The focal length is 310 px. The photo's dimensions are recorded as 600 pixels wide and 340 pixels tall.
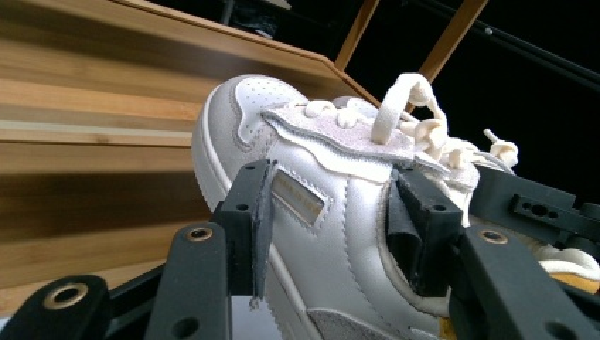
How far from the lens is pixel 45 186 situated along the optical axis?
32.0 centimetres

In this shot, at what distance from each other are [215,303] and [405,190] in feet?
0.19

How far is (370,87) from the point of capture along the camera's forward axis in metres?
1.46

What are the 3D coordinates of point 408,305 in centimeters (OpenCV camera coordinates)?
(2.8, 3.5, 7.8)

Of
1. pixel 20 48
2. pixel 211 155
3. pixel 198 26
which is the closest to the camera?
pixel 211 155

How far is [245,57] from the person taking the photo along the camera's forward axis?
13.61 inches

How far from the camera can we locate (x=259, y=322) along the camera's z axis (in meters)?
0.30

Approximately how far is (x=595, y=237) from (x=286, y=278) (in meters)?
0.12

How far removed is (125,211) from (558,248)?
0.37 metres

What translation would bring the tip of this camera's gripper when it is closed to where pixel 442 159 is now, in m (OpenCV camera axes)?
(0.049, -0.011, 0.015)

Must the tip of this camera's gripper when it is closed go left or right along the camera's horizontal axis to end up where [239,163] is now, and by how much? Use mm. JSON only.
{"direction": "left", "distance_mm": 33}

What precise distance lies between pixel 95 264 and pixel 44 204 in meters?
0.09

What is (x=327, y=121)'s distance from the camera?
0.364 feet

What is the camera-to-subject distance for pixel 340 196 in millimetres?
91

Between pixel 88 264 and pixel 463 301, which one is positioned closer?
pixel 463 301

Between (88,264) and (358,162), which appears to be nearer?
(358,162)

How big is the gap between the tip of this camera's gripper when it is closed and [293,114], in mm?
30

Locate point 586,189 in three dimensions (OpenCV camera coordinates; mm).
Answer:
(826, 57, 872)

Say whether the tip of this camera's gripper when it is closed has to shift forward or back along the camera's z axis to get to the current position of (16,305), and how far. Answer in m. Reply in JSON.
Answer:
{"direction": "forward", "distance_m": 0.118}

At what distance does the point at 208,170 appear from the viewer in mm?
123

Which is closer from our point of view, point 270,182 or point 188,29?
point 270,182

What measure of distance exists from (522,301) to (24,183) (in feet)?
1.35

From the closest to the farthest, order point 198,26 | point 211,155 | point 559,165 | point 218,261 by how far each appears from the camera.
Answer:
point 218,261, point 211,155, point 198,26, point 559,165

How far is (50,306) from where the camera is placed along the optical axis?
0.05 m

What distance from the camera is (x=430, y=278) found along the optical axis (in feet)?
0.24

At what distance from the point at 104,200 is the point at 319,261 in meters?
0.33

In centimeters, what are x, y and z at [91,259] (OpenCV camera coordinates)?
(-19.2, 8.4, 28.2)
